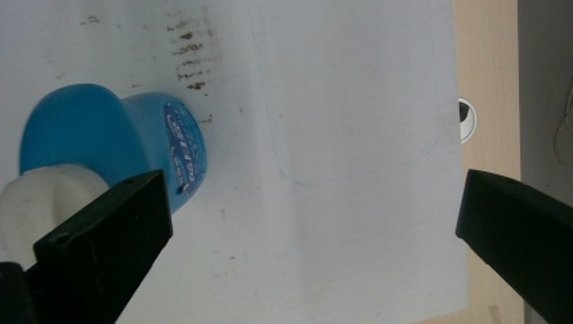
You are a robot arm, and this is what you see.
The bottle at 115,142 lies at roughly twelve centimetres from the camera.
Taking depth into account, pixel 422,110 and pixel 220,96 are twenty-one centimetres apart.
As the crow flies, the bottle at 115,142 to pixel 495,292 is forty-six centimetres.
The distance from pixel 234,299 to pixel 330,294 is eleven centimetres.
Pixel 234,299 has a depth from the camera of thirty-two centimetres.
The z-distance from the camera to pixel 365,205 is thirty-two centimetres.
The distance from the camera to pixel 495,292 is thirty-seven centimetres.
